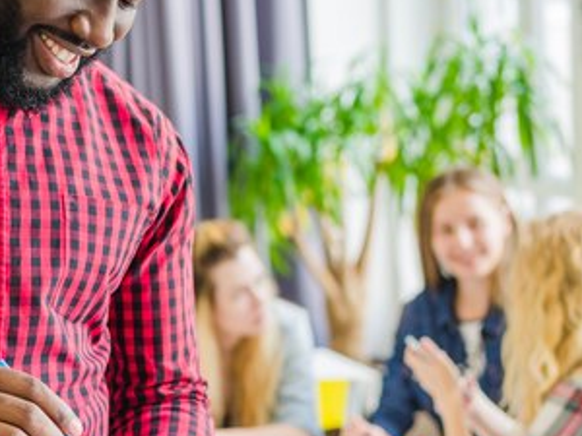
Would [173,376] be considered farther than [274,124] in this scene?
No

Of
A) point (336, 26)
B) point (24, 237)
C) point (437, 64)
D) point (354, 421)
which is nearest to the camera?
point (24, 237)

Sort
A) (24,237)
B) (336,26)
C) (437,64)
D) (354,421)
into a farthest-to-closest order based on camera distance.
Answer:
(336,26)
(437,64)
(354,421)
(24,237)

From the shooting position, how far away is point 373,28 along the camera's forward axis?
628 cm

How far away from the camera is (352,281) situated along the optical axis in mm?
5683

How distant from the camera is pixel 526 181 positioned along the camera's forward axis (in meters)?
5.57

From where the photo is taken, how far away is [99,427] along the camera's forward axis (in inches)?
53.7

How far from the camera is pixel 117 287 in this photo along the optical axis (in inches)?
54.9

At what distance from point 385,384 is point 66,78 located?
2.60m

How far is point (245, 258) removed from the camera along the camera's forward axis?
11.9 ft

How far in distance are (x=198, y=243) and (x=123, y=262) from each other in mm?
2368

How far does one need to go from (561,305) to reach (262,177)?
9.57 feet

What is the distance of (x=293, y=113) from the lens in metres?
5.51

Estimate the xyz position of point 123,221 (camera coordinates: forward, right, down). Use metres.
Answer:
(1.35, -0.15, 0.00)

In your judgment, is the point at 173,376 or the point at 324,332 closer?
the point at 173,376

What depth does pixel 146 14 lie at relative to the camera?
18.7 ft

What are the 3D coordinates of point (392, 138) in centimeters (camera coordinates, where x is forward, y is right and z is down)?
(546, 37, -29)

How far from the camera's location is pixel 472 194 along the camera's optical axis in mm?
3750

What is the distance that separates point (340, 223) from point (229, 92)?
77 cm

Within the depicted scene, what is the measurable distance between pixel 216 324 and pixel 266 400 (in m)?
0.22

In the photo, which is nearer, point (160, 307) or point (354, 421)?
point (160, 307)

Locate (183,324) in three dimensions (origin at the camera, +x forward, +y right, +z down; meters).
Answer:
(1.44, -0.11, 0.10)

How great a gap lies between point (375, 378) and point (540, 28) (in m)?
1.51
